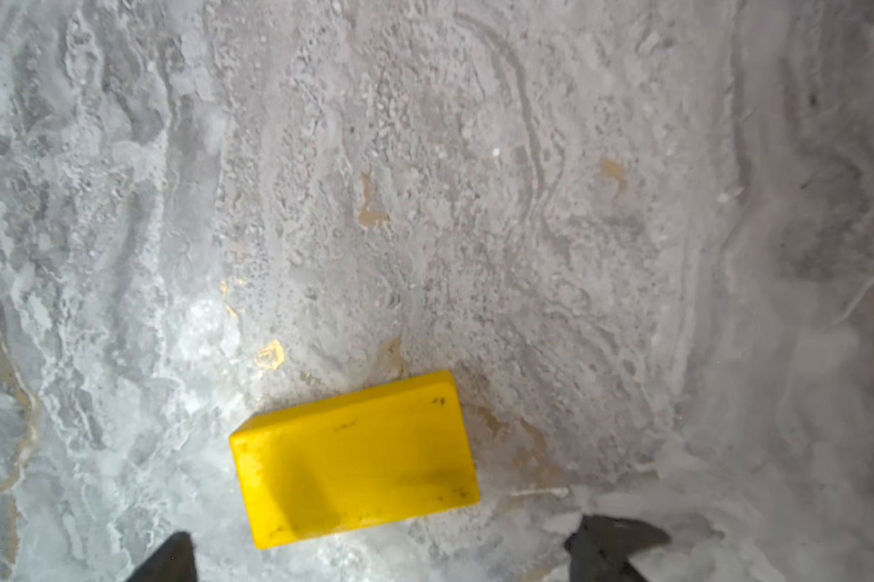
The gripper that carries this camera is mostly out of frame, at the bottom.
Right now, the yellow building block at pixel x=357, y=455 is 0.03 m from the gripper tips.
